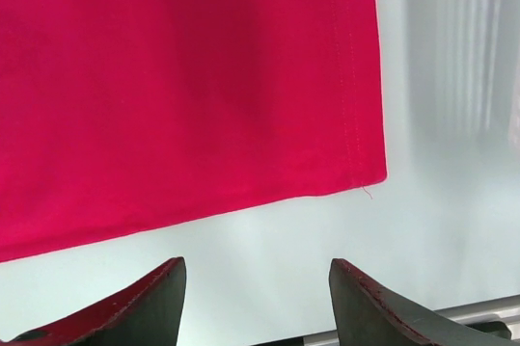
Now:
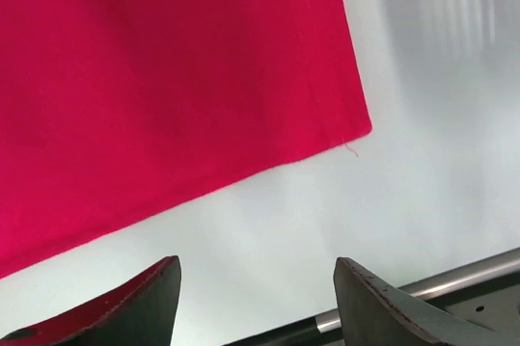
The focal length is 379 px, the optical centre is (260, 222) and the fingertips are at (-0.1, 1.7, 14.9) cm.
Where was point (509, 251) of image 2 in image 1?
[480, 302]
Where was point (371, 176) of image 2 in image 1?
[379, 218]
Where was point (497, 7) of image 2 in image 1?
[493, 103]
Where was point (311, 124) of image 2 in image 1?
[337, 165]
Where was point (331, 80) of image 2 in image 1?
[361, 132]
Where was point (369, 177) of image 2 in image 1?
[376, 219]
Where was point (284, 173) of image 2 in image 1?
[307, 203]
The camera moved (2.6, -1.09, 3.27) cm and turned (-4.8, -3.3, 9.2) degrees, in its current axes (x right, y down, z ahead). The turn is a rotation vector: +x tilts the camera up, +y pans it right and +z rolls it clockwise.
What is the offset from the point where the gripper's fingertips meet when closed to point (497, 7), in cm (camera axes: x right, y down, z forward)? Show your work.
Same point in image 1: (493, 103)
Lens distortion: small
Corrected for the turn = (493, 103) rotated by (4.8, 3.3, -9.2) degrees = (507, 21)
Disparity in y = 21 - 7 = 14 px
Pixels from centre = 21 - 222 = -201 px
Depth = (focal length × move down - pixels from centre × move ahead) / disparity = (379 × (-1.09) - (-201) × 3.27) / 14 = (-413.11 - (-657.27)) / 14 = 244.16 / 14 = 17.4 cm
Right of the camera ≈ 11.1 cm
Down from the camera ≈ -10.0 cm
From the fingertips = (right, down, depth) - fingertips = (11.1, -10.0, 17.4) - (-0.1, 1.7, 14.9) = (11.2, -11.7, 2.5) cm
Between the fingers? no
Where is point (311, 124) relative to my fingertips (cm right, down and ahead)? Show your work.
Same point in image 1: (337, 165)
Lens distortion: small
Corrected for the turn = (337, 165) rotated by (4.8, 3.3, -9.2) degrees = (348, 117)
Disparity in x = 348 - 311 = 37 px
Pixels from centre = 348 - 260 = 88 px
Depth = (focal length × move right - pixels from centre × move ahead) / disparity = (379 × 2.6 - 88 × 3.27) / 37 = (985.4 - 287.76) / 37 = 697.64 / 37 = 18.9 cm
Right of the camera = (x - centre x) × depth / focal length = (311 - 260) × 18.9 / 379 = 2.5 cm
Down from the camera = (y - centre y) × depth / focal length = (124 - 222) × 18.9 / 379 = -4.9 cm
From the fingertips = (right, down, depth) - fingertips = (2.5, -4.9, 18.9) - (-0.1, 1.7, 14.9) = (2.6, -6.6, 4.0) cm
Between the fingers? no
